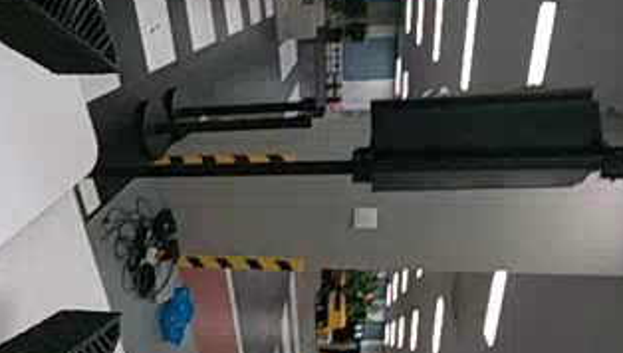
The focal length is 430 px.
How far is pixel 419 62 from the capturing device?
386.69 inches

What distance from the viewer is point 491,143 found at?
146.3cm

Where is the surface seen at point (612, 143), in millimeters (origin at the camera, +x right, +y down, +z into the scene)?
(1508, -163, 2277)

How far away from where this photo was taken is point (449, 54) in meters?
7.172

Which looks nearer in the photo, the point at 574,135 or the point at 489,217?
the point at 574,135

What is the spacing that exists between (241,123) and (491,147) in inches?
49.02

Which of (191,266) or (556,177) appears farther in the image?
(191,266)

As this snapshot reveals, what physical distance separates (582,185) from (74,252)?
7.710 ft

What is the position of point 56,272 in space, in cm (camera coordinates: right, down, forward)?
(-34.5, 13.0, 55.2)

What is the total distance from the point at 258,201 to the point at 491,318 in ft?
12.736

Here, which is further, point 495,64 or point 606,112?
point 495,64

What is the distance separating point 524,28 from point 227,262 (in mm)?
3489

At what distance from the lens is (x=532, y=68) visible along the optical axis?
3875 mm

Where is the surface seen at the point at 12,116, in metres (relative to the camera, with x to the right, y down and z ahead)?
(-0.321, -0.065, 0.440)

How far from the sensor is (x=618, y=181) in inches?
86.94

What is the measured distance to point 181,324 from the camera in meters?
2.461

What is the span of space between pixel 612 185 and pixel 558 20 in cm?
180.8

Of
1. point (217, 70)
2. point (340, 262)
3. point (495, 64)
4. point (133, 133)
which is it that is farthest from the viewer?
point (495, 64)

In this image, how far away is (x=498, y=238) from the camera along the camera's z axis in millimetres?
2361

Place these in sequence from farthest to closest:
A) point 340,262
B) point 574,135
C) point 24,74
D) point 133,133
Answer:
point 340,262 → point 133,133 → point 574,135 → point 24,74

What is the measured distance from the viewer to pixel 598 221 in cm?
228.9

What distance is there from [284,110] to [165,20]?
0.878 m

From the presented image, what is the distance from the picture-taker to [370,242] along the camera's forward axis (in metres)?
2.431
